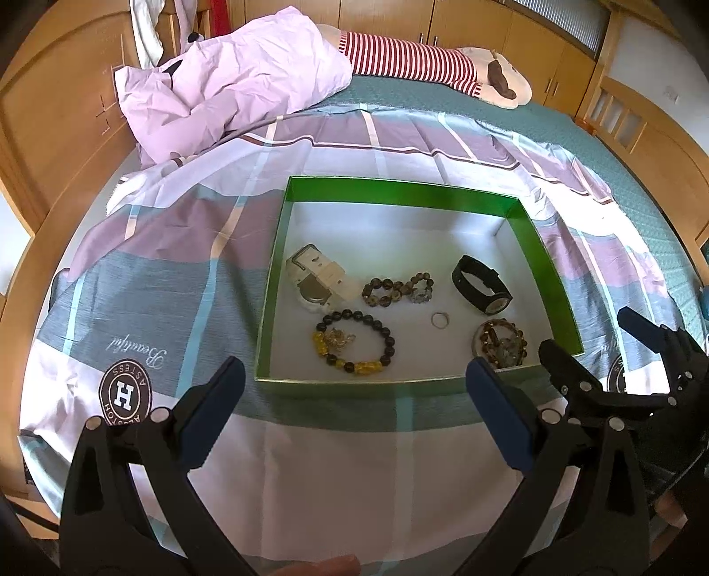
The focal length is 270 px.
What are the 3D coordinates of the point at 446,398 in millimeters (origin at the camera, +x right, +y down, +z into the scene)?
(84, 106, 224)

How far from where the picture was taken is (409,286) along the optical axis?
0.274 metres

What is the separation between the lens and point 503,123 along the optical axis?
0.639 metres

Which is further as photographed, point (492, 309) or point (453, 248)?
point (453, 248)

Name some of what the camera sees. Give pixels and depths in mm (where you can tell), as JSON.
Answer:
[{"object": "black watch", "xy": [483, 286]}, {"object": "crumpled pink quilt", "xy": [231, 89], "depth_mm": 409}, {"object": "striped plush toy", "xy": [421, 62], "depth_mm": 716}, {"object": "green box", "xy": [399, 191], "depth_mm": 283}, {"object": "brown bead bracelet", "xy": [397, 289]}, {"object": "small ring", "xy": [440, 320]}]

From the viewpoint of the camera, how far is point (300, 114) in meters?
0.482

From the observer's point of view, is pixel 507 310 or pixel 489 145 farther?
pixel 489 145

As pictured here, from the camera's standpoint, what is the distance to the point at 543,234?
36.1cm

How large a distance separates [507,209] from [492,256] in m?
0.065

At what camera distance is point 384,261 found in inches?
11.91

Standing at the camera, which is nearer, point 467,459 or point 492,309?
point 467,459

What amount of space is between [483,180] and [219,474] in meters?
0.551

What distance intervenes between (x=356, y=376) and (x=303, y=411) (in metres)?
0.056

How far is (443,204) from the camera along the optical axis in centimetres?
29.7

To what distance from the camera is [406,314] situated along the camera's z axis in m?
0.268

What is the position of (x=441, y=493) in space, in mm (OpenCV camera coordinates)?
(75, 182, 174)

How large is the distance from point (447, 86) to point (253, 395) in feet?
3.634

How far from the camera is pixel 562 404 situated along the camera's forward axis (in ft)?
0.710
